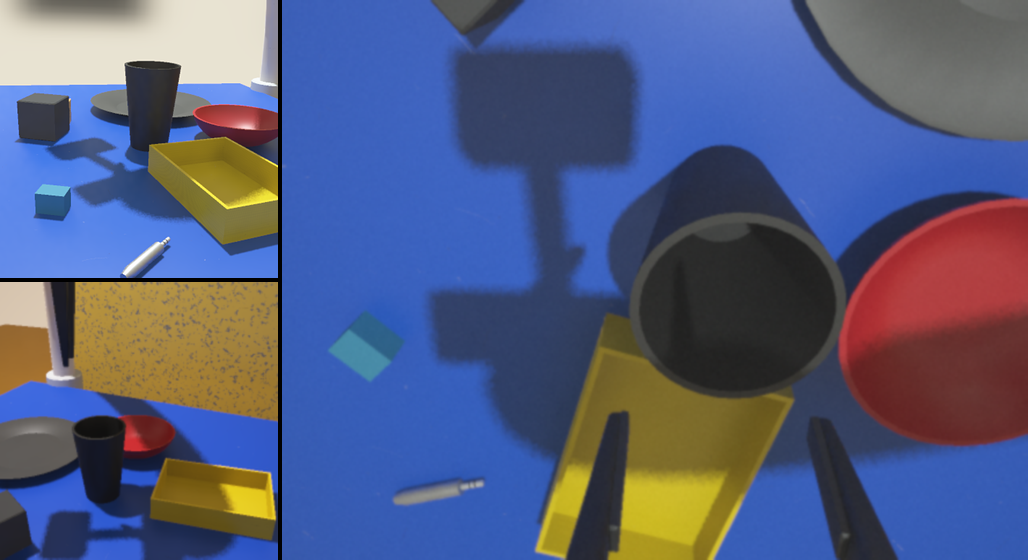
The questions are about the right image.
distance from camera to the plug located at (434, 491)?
About 37.9 centimeters.

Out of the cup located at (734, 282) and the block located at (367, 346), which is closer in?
The cup.

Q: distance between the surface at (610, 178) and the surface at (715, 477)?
About 18.2 centimeters.

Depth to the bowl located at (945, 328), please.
About 32.0 centimeters.

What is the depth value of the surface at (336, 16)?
About 26.7 centimeters.

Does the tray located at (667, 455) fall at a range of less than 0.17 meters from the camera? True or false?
False.

